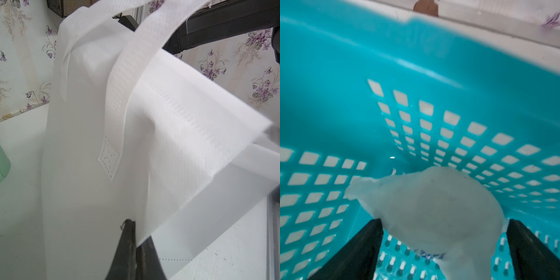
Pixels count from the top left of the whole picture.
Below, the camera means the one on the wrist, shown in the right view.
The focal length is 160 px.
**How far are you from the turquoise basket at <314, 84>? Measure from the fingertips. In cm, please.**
9.3cm.

